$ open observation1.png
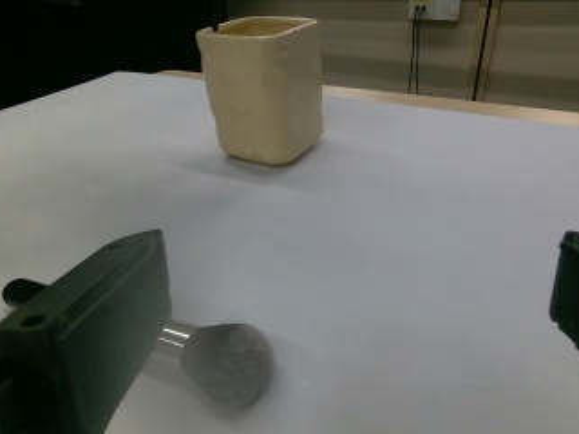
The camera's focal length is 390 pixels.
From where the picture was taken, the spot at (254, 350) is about 6.6 inches away.
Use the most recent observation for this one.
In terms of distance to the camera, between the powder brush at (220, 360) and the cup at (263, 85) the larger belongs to the cup.
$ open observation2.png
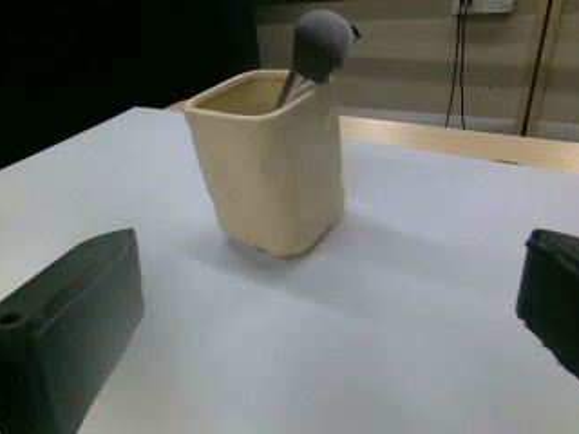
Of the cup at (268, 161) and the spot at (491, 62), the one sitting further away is the spot at (491, 62).
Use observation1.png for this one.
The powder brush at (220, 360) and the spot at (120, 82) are 23.0 inches apart.
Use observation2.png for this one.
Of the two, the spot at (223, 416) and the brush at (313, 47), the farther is the brush at (313, 47).
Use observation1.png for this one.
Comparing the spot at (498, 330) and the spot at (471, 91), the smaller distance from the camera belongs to the spot at (498, 330).
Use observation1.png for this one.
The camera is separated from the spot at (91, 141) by 17.3 inches.
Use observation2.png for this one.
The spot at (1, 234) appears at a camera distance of 14.7 inches.
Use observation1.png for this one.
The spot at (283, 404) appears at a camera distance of 6.7 inches.
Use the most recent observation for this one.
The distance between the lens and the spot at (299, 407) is 7.6 inches.
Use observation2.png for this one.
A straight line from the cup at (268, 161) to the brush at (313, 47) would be 2.8 inches long.
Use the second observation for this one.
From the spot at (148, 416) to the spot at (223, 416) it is 1.6 inches.
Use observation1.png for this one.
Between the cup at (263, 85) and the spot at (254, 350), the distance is 8.1 inches.
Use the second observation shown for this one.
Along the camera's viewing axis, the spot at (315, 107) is 9.4 inches out.
